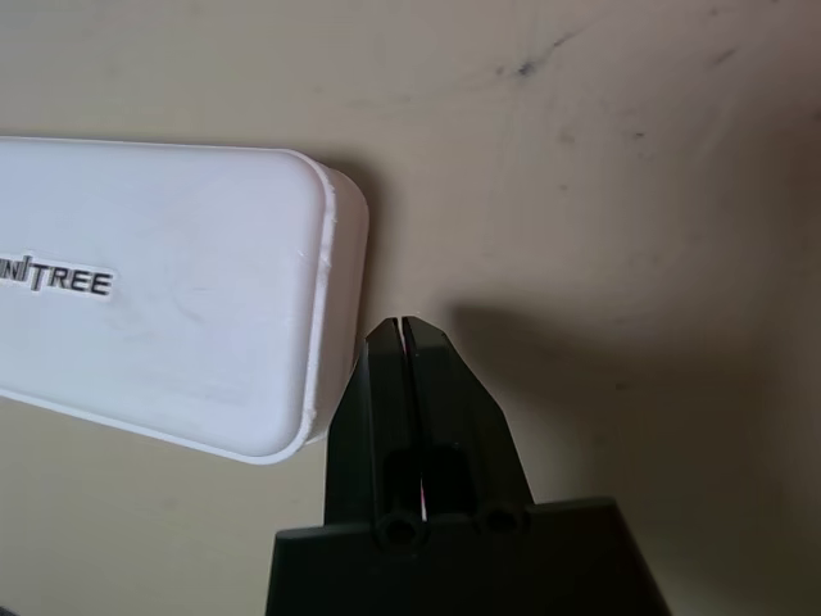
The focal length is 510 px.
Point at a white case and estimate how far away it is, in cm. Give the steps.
Location: (181, 281)
Endpoints: (171, 441), (185, 147)
Apparent size = sqrt((185 - 171)^2 + (441 - 147)^2) = 294 px
Actual size: about 9.0 cm
Depth = focal length * actual size / apparent size = 510 * 9.0 / 294 = 15.6 cm
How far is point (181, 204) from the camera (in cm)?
15.3
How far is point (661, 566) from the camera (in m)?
0.14
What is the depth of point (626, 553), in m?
0.06
